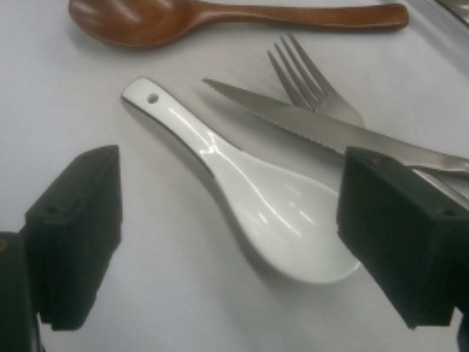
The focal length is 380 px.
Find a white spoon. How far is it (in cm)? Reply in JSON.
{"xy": [281, 202], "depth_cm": 16.5}
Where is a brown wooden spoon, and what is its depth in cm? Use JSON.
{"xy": [131, 14], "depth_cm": 19.3}
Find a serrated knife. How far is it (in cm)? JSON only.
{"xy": [321, 130], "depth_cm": 17.7}
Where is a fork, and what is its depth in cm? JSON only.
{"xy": [311, 92], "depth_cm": 18.9}
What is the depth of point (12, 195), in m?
0.178
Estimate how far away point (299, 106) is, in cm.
18.5
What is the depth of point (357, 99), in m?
0.195
